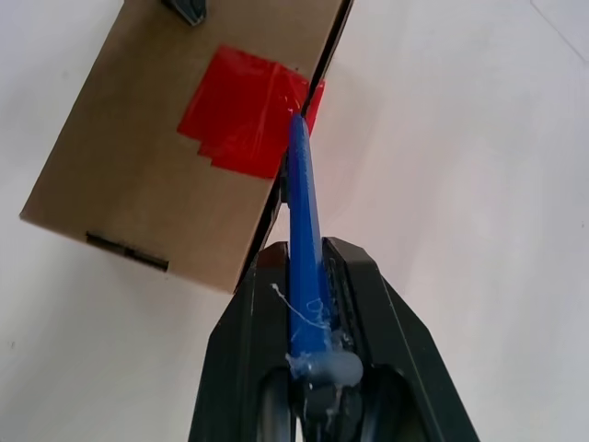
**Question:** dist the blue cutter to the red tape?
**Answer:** approx 7.3 centimetres

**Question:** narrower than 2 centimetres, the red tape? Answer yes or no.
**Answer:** No

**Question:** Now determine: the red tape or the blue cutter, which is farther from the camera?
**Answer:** The red tape is further.

